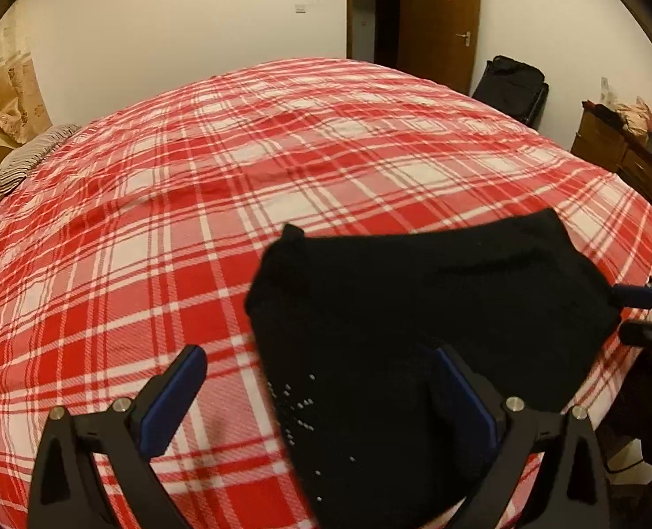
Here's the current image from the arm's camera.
The red plaid bed sheet at (148,242) and the black suitcase at (512,88) sit about 244 cm from each other.
The black suitcase at (512,88) and the red plaid bed sheet at (148,242) differ in depth, and the closer of them is the red plaid bed sheet.
The estimated depth of the surface at (391,461) from the camera is 10 cm.
The surface at (337,82) appears at a camera distance of 66 cm.
The depth of the surface at (207,287) is 19 cm.
The surface at (109,295) appears at a camera distance of 18 cm.
Along the camera's viewing axis, the surface at (119,383) is 13 cm out.
